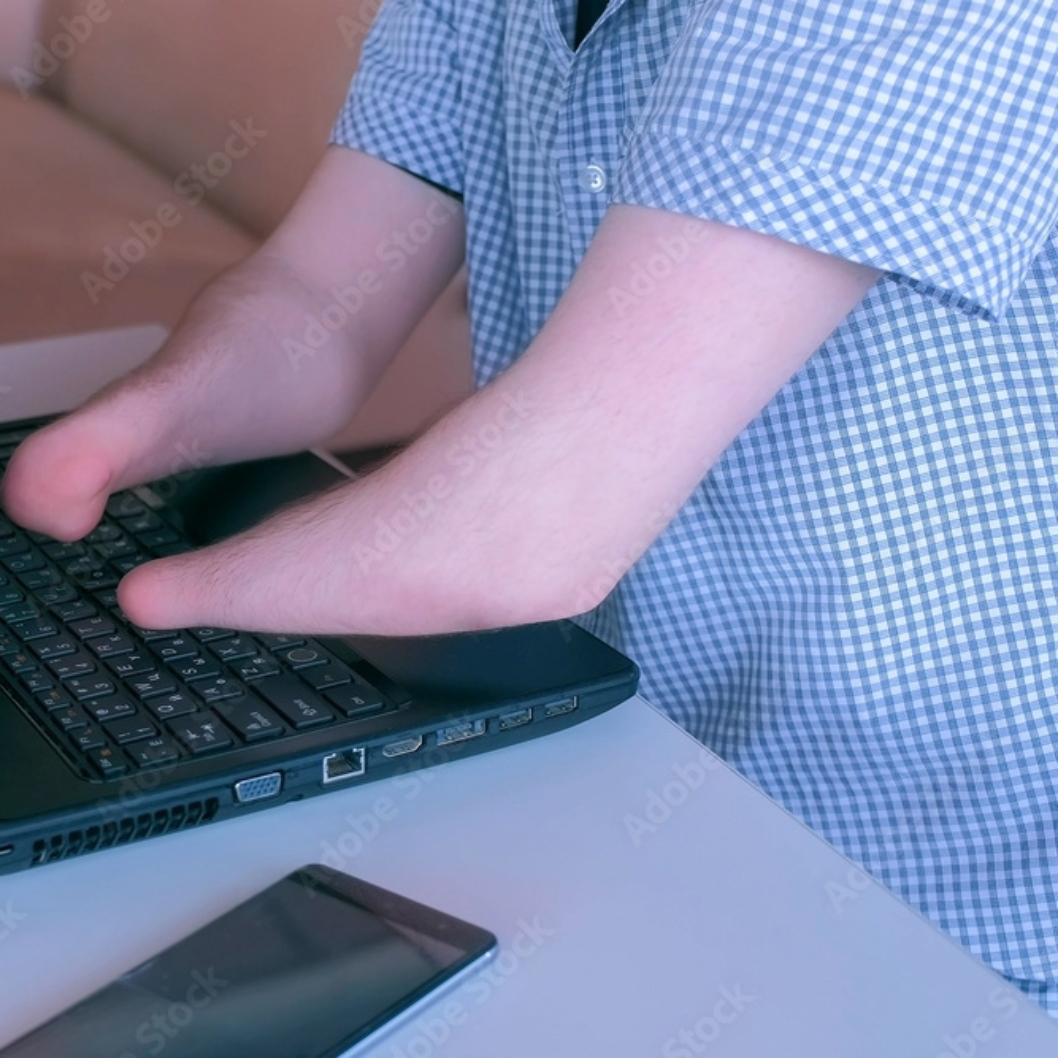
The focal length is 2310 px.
the laptop vent at (124,830) span: 0.066 m
the laptop keyboard at (86,625) depth: 0.889 m
